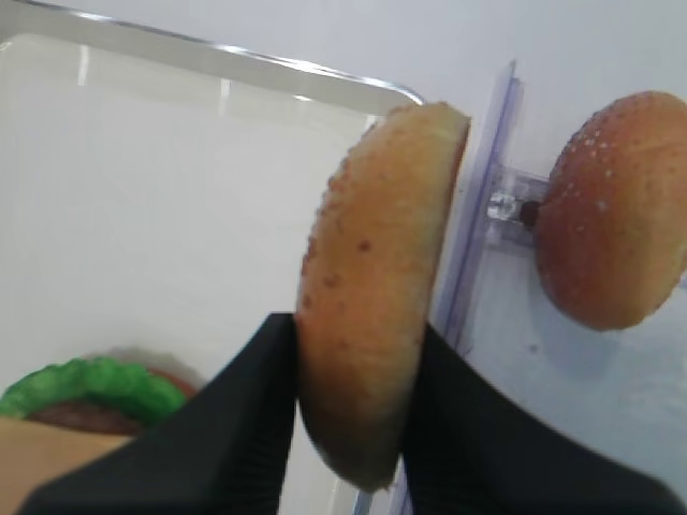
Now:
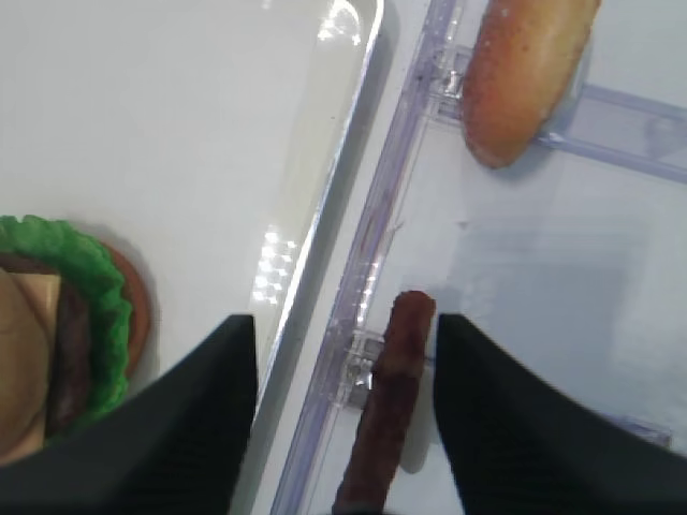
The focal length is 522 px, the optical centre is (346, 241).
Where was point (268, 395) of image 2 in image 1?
out of view
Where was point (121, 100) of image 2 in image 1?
[181, 226]
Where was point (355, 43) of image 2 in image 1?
hidden
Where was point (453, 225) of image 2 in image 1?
[523, 349]
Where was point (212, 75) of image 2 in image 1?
[271, 200]
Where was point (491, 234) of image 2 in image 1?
[560, 359]
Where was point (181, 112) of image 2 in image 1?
[243, 238]
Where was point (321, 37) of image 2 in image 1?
hidden
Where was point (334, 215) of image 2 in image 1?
hidden
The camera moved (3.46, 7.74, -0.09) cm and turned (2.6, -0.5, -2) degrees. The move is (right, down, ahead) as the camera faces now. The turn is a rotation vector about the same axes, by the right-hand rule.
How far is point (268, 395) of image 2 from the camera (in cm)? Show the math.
Same point in image 1: out of view, so can't triangulate
Depth ~ 26.1 cm
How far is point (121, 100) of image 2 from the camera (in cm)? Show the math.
Same point in image 1: (181, 226)
Lens distortion: small
With the camera's turn undone = (181, 226) rotated by (-2.6, 0.5, 2) degrees = (186, 244)
Shift in y = 244 - 100 = 144 px
Pixels from centre = 244 - 241 = 3 px
Depth = (focal length * move down - pixels from centre * move ahead) / shift = (522 * 7.74 - 3 * (-0.09)) / 144 = (4040.28 - (-0.27)) / 144 = 4040.55 / 144 = 28.1 cm
